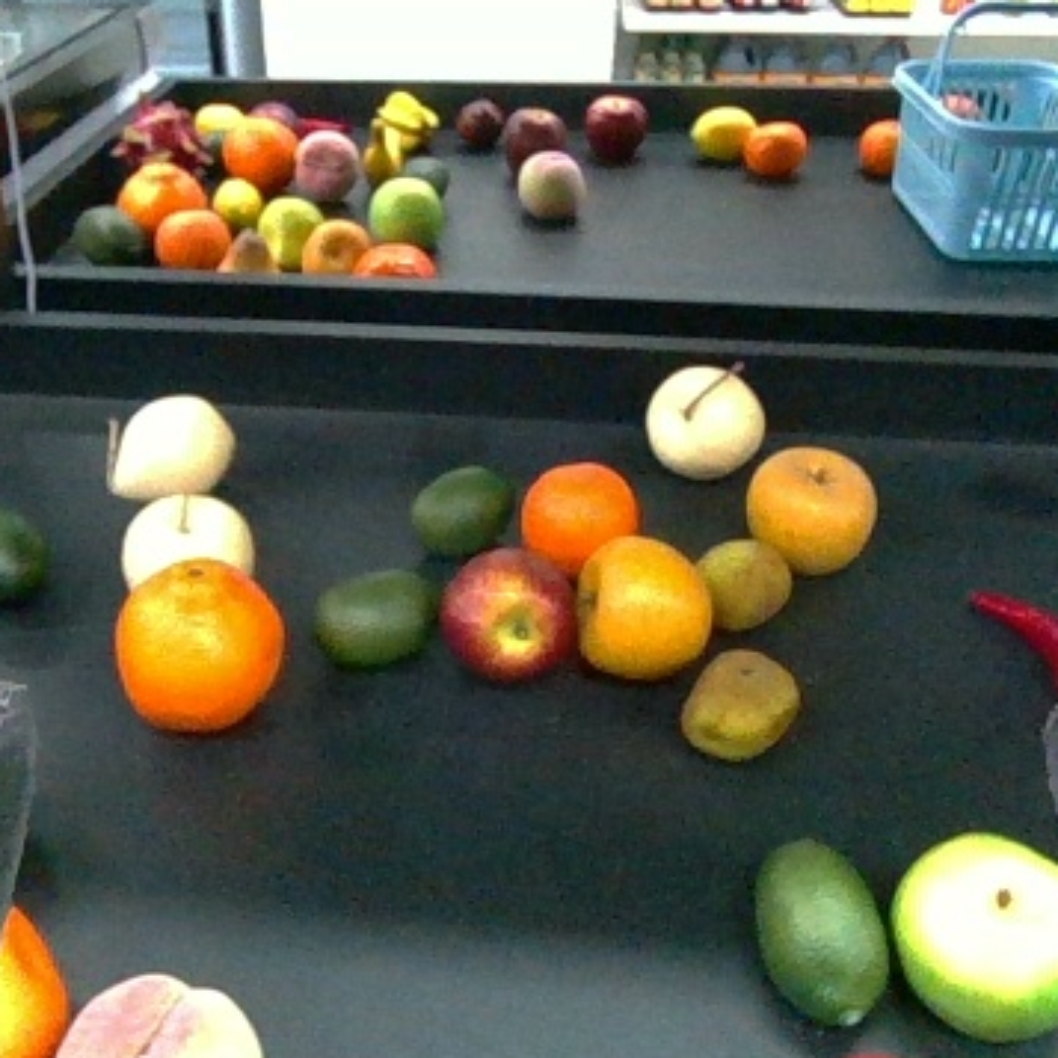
For a 4 centimeters opening, is the dark green avocado seen at (819, 929) narrow enough?
Options: Yes | No
Answer: No
Estimate the physical length of the dark green avocado seen at (819, 929) from the picture.
Options: 8 centimeters | 63 centimeters | 32 centimeters | 16 centimeters
Answer: 8 centimeters
What's the straight distance from the red apple seen at (511, 614) over to the dark green avocado seen at (819, 929)?
Options: 10 centimeters | 16 centimeters | 38 centimeters | 25 centimeters
Answer: 25 centimeters
What's the range from the camera to the red chilli seen at (1041, 641)?
Options: 73 centimeters | 36 centimeters | 296 centimeters | 147 centimeters
Answer: 73 centimeters
